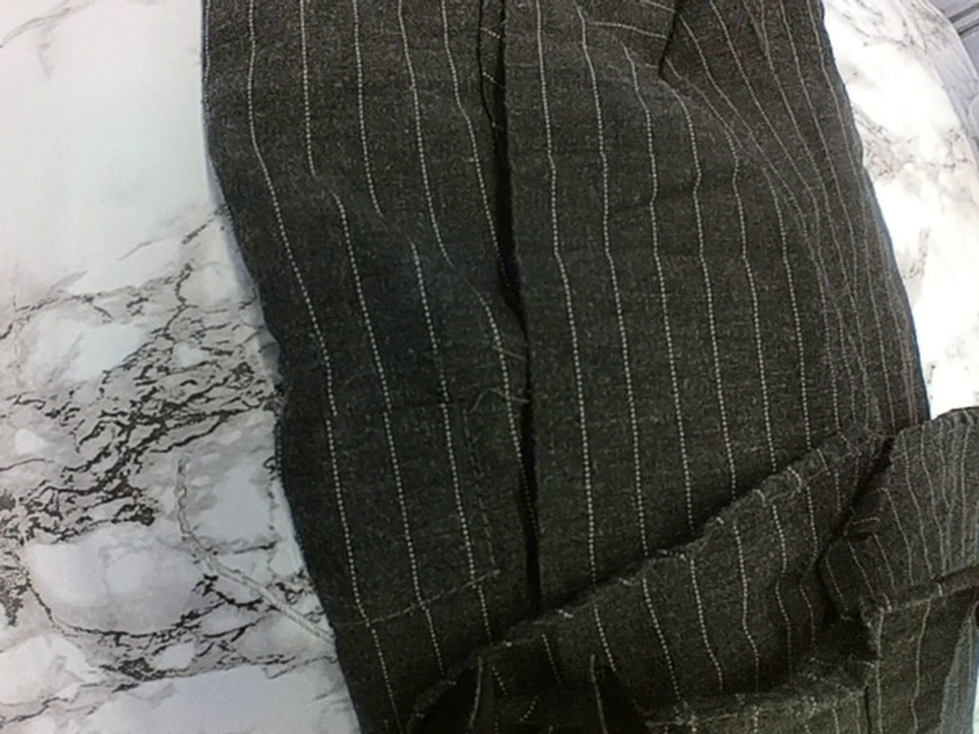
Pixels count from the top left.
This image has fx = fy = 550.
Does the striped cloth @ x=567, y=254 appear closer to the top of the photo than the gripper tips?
yes
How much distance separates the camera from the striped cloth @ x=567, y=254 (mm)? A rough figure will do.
112
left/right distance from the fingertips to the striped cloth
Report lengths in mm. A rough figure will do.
right: 6
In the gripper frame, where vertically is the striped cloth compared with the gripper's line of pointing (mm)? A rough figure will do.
up: 69
